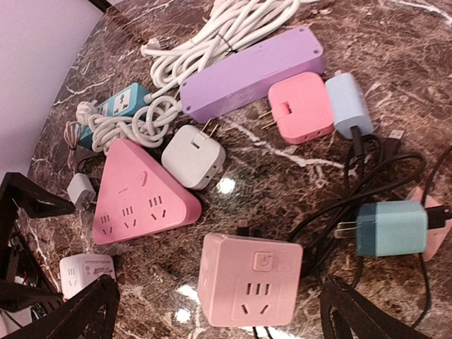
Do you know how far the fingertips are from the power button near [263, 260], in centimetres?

5 cm

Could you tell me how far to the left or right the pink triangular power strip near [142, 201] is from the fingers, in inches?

left by 3 in

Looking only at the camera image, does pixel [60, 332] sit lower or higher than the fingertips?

lower

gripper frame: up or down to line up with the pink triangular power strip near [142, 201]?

down

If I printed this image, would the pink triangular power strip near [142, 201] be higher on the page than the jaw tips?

yes

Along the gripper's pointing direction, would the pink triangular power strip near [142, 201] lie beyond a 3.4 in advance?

yes

